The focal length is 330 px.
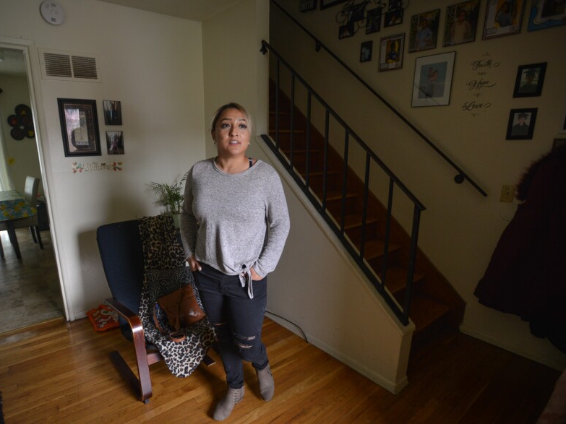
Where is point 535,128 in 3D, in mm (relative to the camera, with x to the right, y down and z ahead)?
(1540, -508, 1979)

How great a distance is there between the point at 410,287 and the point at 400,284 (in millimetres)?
567

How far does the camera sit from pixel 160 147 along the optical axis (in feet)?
9.05

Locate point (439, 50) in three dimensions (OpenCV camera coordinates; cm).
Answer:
(111, -114, 229)

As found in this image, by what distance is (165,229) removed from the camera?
2.21 m

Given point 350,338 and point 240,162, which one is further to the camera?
point 350,338

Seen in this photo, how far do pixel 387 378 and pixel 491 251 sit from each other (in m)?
1.13

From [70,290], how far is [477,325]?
3.05 meters

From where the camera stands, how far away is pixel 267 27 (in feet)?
7.67

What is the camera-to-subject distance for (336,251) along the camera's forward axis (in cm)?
203

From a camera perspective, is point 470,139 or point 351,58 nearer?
point 470,139

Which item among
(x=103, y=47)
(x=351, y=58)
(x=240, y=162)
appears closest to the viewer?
(x=240, y=162)

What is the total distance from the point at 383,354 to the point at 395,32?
2.30 m

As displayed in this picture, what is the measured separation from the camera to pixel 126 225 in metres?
2.11

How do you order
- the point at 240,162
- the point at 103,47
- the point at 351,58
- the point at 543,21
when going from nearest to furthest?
the point at 240,162 → the point at 543,21 → the point at 103,47 → the point at 351,58

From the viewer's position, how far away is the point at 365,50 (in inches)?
106

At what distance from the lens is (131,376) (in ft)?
6.15

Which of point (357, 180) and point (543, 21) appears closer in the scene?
point (543, 21)

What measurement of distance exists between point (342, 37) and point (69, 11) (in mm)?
2052

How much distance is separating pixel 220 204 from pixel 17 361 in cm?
180

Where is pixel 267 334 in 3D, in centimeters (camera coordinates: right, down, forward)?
(-12, 90, 241)

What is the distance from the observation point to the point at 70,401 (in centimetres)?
177

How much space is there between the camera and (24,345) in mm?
2237
